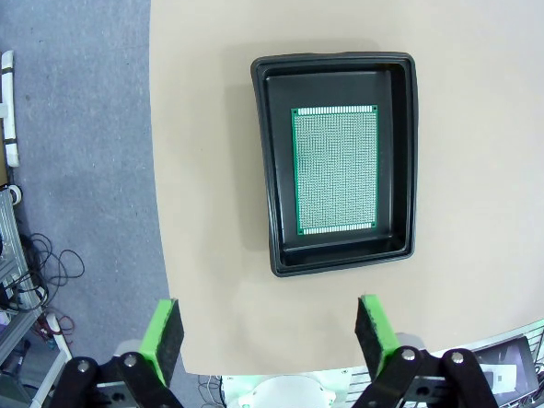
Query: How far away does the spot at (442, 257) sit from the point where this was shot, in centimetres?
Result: 34 centimetres
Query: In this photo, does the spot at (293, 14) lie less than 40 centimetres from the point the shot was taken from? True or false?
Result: true
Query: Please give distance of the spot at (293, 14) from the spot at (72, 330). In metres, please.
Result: 1.74 metres
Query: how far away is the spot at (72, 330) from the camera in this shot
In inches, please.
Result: 55 inches
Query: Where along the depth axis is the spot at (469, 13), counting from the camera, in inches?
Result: 10 inches
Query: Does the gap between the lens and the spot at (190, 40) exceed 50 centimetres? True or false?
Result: false
